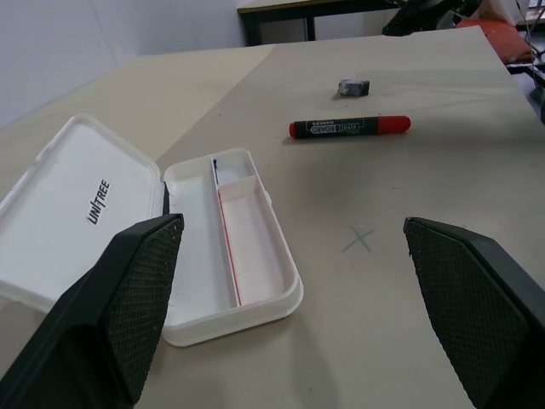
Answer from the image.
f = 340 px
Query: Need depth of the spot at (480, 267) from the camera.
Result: 0.068 metres
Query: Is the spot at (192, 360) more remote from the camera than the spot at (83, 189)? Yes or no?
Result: no
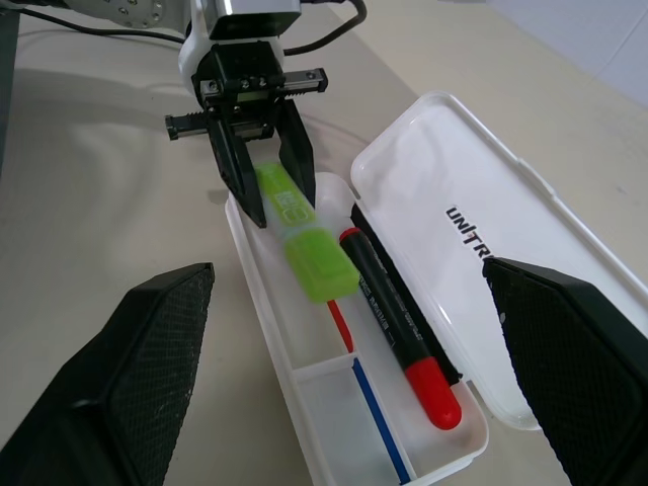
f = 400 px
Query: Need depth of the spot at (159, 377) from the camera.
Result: 0.068 metres
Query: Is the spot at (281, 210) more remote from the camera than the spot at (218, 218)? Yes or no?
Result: no
